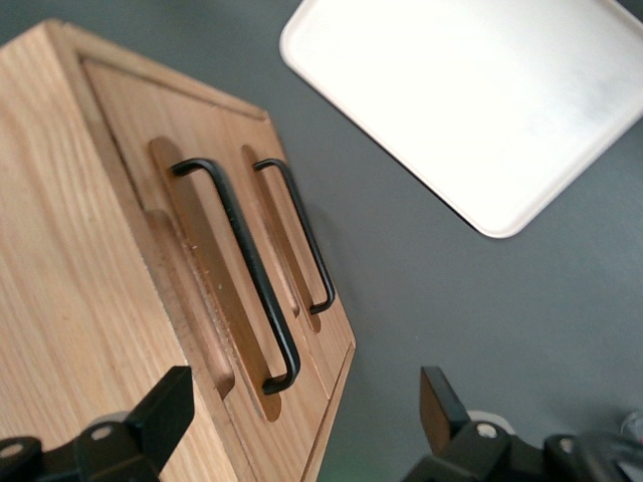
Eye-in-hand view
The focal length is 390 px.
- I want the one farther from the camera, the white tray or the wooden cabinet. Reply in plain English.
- I'd go with the white tray.
